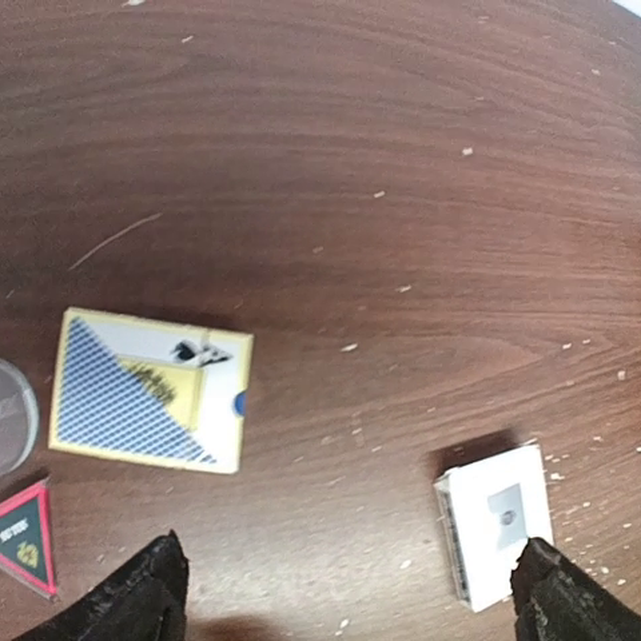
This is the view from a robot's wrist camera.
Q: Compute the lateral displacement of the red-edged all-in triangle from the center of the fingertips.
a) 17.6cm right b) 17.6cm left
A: b
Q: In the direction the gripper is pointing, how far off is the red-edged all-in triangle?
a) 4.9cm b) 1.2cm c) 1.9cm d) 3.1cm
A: a
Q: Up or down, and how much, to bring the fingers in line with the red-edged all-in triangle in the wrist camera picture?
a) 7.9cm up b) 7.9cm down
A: b
